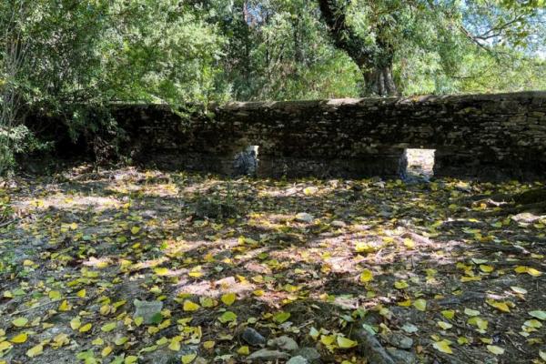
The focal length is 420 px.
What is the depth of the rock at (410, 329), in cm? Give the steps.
Endpoints: (402, 326), (418, 330)
Real size ≈ 9.9 cm
Size in the image = sqrt((418 - 402)^2 + (330 - 326)^2) = 16 px
Depth = focal length * real size / size in the image = 420 * 9.9 / 16 = 259.9 cm
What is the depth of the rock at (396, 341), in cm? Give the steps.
Endpoints: (386, 333), (412, 346)
Real size ≈ 16.4 cm
Size in the image = sqrt((412 - 386)^2 + (346 - 333)^2) = 29 px
Depth = focal length * real size / size in the image = 420 * 16.4 / 29 = 237.5 cm
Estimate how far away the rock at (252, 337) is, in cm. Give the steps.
Endpoints: (242, 330), (263, 345)
Real size ≈ 15.7 cm
Size in the image = sqrt((263 - 242)^2 + (345 - 330)^2) = 26 px
Depth = focal length * real size / size in the image = 420 * 15.7 / 26 = 253.6 cm
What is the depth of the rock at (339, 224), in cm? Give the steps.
Endpoints: (330, 223), (345, 224)
Real size ≈ 17.0 cm
Size in the image = sqrt((345 - 330)^2 + (224 - 223)^2) = 15 px
Depth = focal length * real size / size in the image = 420 * 17.0 / 15 = 476.0 cm
